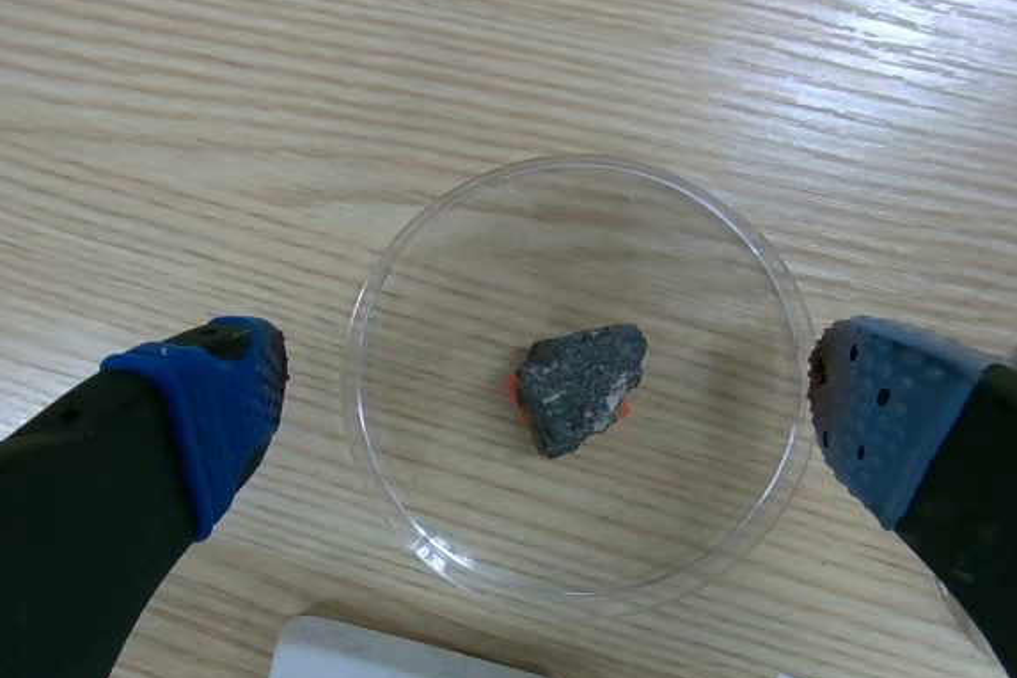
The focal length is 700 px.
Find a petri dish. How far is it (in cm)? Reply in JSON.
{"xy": [549, 247], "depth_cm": 14.3}
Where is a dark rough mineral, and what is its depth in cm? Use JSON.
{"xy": [574, 377], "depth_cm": 13.6}
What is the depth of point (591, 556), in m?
0.151
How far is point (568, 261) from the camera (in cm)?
14.3
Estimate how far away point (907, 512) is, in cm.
9.2
